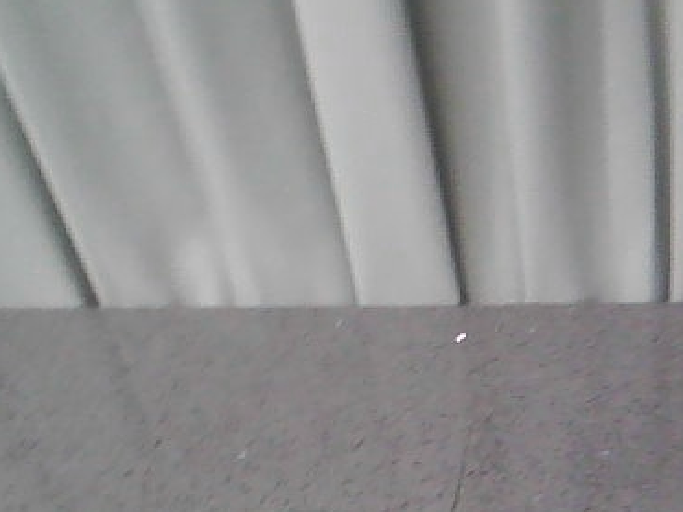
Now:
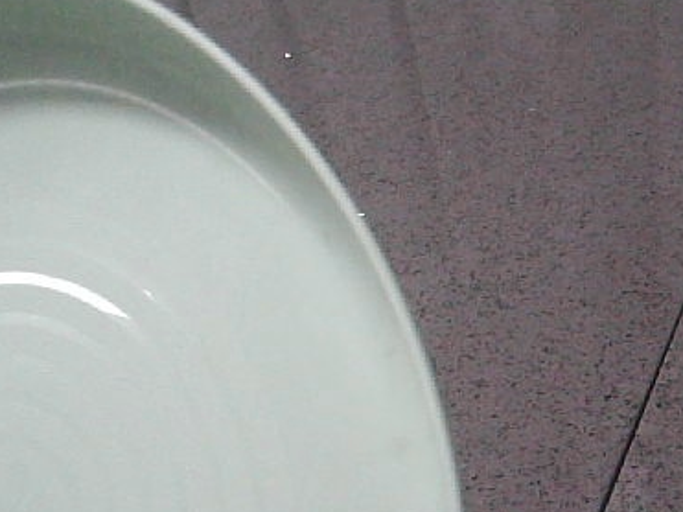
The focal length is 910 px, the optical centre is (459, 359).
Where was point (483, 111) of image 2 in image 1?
[188, 464]
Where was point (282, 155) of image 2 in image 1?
out of view
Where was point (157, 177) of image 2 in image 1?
out of view
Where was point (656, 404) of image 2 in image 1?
out of view
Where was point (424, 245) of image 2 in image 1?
out of view
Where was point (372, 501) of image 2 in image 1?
out of view
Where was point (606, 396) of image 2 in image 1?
out of view
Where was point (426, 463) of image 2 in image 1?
out of view
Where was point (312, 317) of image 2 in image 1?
out of view
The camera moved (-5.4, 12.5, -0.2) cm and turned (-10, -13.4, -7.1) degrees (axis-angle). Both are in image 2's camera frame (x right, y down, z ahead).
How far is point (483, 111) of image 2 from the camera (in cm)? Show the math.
In image 1: (188, 464)
Lens distortion: small
Corrected for the turn = (188, 464) rotated by (10, 13.4, 7.1) degrees = (408, 283)
Shift in y = 283 − 111 = 172 px
Pixels from centre = 283 − 359 = -76 px
Depth = (focal length × move down − pixels from centre × move ahead) / shift = (910 × 12.5 − (-76) × (-0.2)) / 172 = (11375 − 15.2) / 172 = 11359.8 / 172 = 66.0 cm
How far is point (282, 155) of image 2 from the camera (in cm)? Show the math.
In image 1: out of view, so can't triangulate
Estimated depth ≈ 16.3 cm
